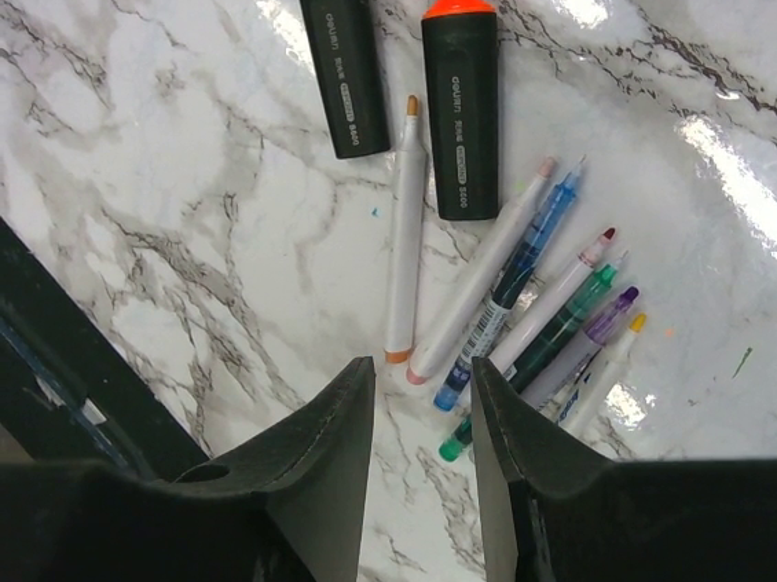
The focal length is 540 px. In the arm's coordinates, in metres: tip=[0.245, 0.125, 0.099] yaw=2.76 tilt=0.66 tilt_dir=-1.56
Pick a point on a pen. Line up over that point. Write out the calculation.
Pen: at (517, 271)
Where the gripper would land: (483, 298)
Error right in the picture ≈ 0.014 m
Error up in the picture ≈ 0.012 m
Picture right, in the arm's axes = (cos(yaw), sin(yaw)) = (cos(2.76), sin(2.76)) = (-0.928, 0.372)
Picture up, in the arm's axes = (-sin(yaw), cos(yaw)) = (-0.372, -0.928)
Move = error right × picture right + error up × picture up = 0.014 × (-0.928, 0.372) + 0.012 × (-0.372, -0.928) = (-0.017, -0.006) m
Target = tip + move = (0.245, 0.125) + (-0.017, -0.006) = (0.228, 0.119) m
Distance to move = √((-0.017)² + (-0.006)²) = 0.018 m
Lined up already (within 0.02 m)? 0.018 < 0.02, so yes
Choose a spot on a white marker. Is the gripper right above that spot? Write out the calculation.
White marker: at (410, 158)
Where the gripper would land: (483, 298)
Error right in the picture ≈ -0.029 m
Error up in the picture ≈ 0.055 m
Picture right, in the arm's axes = (cos(yaw), sin(yaw)) = (cos(2.76), sin(2.76)) = (-0.928, 0.372)
Picture up, in the arm's axes = (-sin(yaw), cos(yaw)) = (-0.372, -0.928)
Move = error right × picture right + error up × picture up = -0.029 × (-0.928, 0.372) + 0.055 × (-0.372, -0.928) = (0.006, -0.062) m
Target = tip + move = (0.245, 0.125) + (0.006, -0.062) = (0.251, 0.063) m
Distance to move = √(0.006² + (-0.062)²) = 0.062 m
Lined up (within 0.02 m)? 0.062 ≥ 0.02, so no
